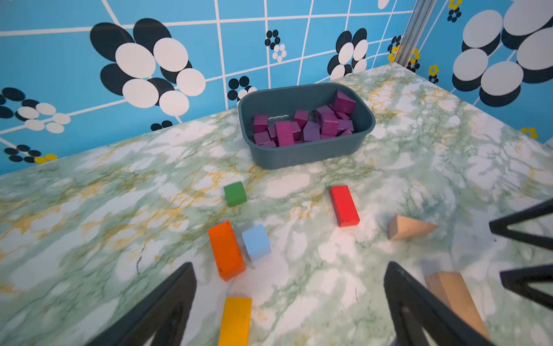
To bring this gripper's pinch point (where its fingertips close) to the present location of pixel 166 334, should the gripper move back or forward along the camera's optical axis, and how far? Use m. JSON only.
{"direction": "back", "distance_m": 0.017}

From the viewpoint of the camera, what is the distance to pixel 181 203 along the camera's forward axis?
31.2 cm

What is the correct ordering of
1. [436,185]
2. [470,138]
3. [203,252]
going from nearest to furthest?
[203,252] → [436,185] → [470,138]

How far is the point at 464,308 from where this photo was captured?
21.3 centimetres

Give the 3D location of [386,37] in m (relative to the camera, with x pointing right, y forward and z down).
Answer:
(0.320, 0.616, -0.369)

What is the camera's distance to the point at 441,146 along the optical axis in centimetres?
41.4

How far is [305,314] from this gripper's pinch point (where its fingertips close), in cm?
18.1

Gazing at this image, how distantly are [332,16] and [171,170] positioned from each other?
48.9 cm

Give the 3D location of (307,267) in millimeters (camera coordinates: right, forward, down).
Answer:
(30, 261, 133)

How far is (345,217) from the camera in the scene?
0.956 feet

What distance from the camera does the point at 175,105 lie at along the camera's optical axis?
41.6 centimetres

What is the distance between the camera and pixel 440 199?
0.333 metres

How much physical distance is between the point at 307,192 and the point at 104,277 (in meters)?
0.296

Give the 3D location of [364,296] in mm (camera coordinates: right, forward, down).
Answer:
(99, 243, 158)

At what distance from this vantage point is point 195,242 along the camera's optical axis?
0.276 meters

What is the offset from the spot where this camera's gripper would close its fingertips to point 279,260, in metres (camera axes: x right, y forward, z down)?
(-0.009, 0.170, 0.075)

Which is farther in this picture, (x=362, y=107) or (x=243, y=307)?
(x=362, y=107)

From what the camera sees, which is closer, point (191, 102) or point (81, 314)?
point (81, 314)

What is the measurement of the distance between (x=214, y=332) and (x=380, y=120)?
0.476 meters

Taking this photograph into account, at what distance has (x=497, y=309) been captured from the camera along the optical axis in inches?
9.35

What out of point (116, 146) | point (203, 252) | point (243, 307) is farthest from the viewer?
point (116, 146)

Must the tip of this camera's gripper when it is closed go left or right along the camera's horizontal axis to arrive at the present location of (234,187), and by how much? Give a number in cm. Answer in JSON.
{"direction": "left", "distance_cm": 8.5}

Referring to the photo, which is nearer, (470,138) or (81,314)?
(81,314)

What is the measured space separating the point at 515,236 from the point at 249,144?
1.159 feet

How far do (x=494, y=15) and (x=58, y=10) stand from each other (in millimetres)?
871

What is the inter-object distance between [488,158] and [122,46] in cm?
71.0

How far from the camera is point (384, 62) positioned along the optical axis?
678 mm
